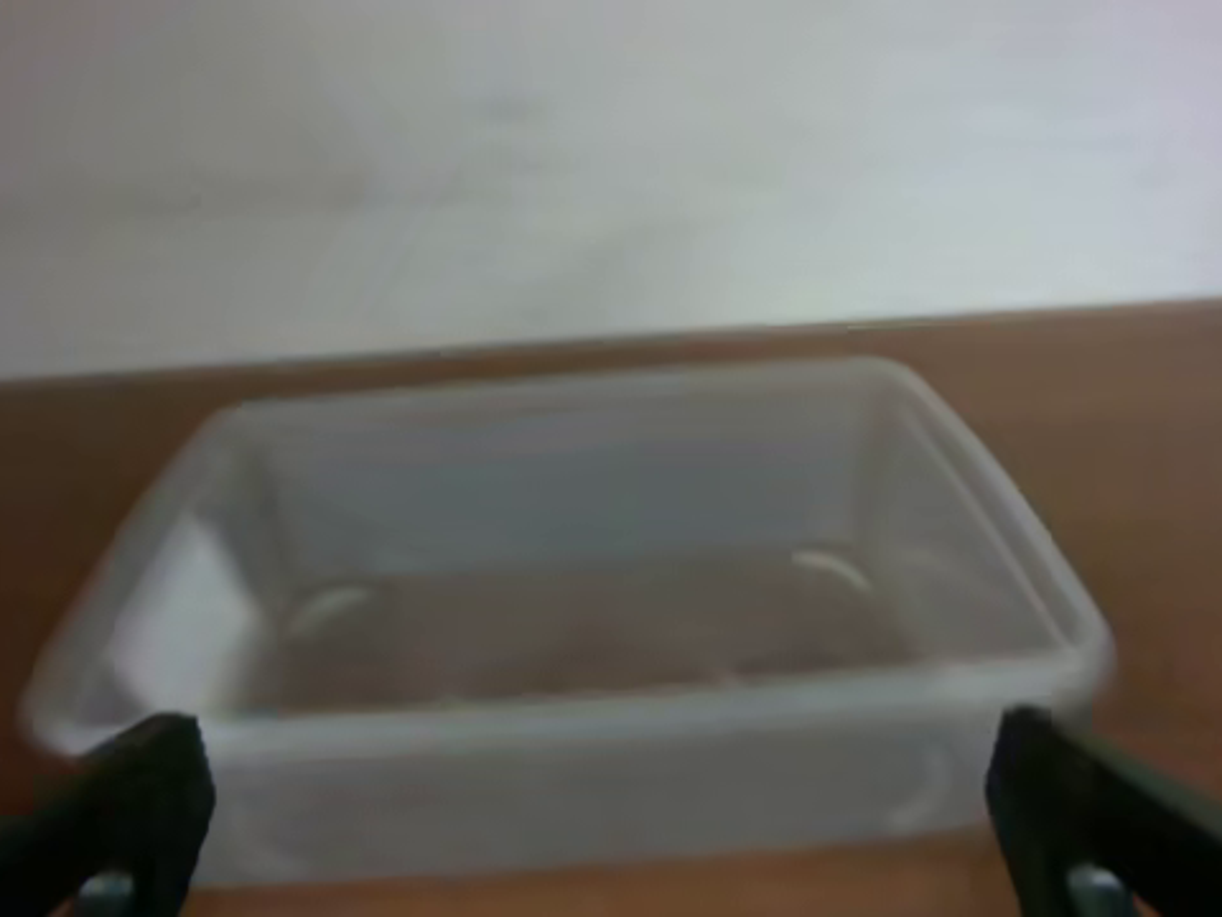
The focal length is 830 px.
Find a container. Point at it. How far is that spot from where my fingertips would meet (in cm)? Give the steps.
Where the fingertips would meet: at (599, 753), depth: about 9.5 cm
Container: at (622, 615), depth: about 39.2 cm
Ahead = object depth - fingertip depth = 39.2 - 9.5 = 29.7 cm
Right of the fingertips: about 0.8 cm
Down from the fingertips: about 3.9 cm
Straight-line distance = sqrt(ahead^2 + right^2 + down^2) = sqrt(29.7^2 + 0.8^2 + 3.9^2) = 30.0 cm
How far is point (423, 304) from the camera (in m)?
0.62
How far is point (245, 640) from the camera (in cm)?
36.9
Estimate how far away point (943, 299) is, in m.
0.64
